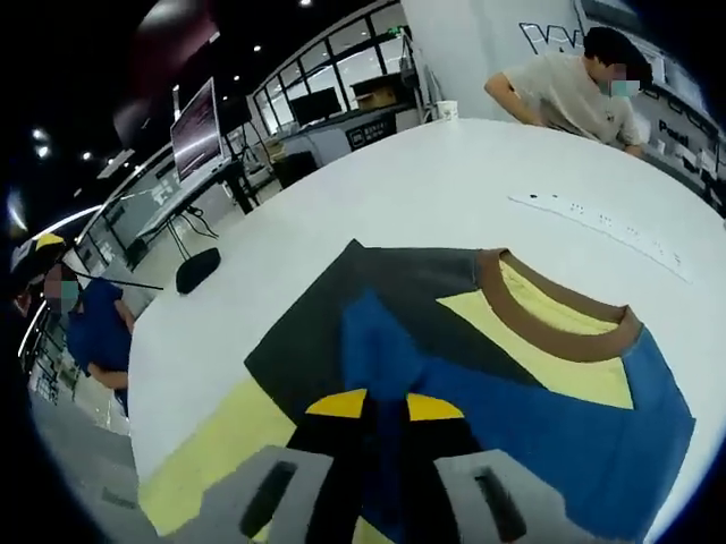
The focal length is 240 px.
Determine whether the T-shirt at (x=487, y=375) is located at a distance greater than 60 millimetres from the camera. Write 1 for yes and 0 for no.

1

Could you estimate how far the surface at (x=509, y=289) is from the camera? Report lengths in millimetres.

157 millimetres

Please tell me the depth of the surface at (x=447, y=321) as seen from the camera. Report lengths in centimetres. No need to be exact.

15 centimetres

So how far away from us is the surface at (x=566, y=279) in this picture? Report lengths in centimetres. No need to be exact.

15 centimetres

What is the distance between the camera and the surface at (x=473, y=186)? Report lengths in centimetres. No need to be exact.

29 centimetres

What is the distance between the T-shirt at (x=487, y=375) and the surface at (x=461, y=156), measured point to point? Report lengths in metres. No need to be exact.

0.40 metres

